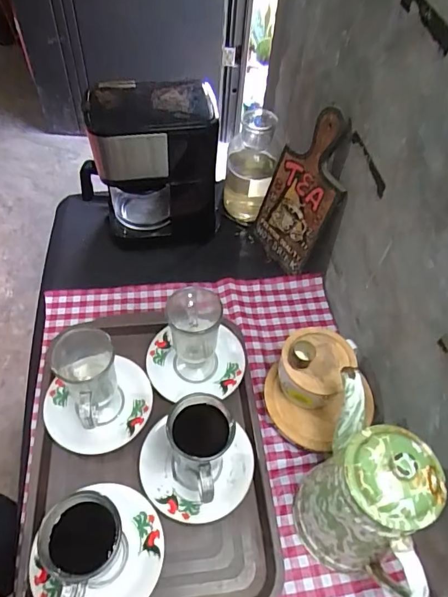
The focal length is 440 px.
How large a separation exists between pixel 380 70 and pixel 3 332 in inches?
51.33

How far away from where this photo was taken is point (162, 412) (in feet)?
2.06

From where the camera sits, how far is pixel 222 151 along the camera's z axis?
201.7cm

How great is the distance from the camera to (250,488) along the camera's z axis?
22.26 inches

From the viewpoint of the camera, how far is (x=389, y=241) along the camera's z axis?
0.57 m

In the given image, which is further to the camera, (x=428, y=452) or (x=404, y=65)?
(x=404, y=65)

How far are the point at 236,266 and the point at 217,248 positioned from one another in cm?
5.2

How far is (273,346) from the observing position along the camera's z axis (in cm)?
71.5

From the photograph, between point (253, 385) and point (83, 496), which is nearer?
point (83, 496)

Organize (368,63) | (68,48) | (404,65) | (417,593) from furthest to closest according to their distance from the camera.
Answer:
(68,48) → (368,63) → (404,65) → (417,593)

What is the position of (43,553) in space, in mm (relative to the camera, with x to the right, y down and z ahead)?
(-166, 235, 405)

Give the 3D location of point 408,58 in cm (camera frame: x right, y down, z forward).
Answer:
(21.5, -28.1, 51.4)

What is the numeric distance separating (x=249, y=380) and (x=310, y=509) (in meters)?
0.21

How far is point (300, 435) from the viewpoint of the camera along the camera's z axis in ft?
1.98

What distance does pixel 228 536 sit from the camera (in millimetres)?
540

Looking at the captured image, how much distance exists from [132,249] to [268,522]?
50.6 cm

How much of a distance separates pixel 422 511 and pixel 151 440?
13.56 inches

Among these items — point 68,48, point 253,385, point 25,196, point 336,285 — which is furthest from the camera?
point 25,196

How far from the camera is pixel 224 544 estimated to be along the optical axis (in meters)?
0.54

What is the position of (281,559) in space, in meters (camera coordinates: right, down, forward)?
(0.070, 0.321, 0.541)

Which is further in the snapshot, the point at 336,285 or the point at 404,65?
the point at 336,285

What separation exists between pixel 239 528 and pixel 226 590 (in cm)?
6.6

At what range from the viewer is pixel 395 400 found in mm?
589
